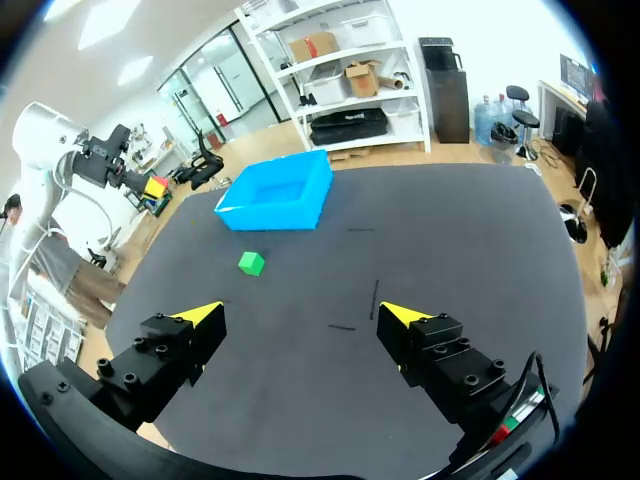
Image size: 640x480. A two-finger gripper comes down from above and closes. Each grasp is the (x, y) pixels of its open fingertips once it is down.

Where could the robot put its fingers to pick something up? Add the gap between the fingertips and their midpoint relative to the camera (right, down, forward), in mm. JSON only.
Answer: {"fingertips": [[246, 281], [265, 252]], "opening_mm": 64, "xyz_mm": [-94, 61, 371]}

